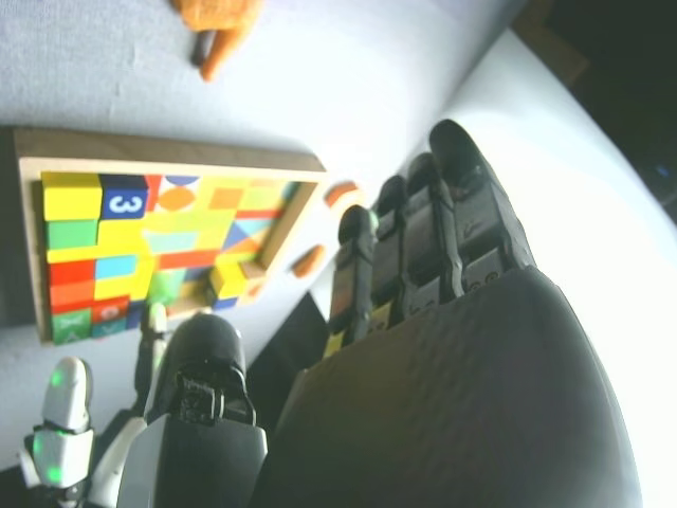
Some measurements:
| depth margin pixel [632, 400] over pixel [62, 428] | 32.7 centimetres |
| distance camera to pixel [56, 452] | 23.2 centimetres |
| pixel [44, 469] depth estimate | 23.3 centimetres |
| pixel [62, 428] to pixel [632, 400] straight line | 74.3 centimetres |
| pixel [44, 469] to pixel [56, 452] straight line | 1.7 centimetres |
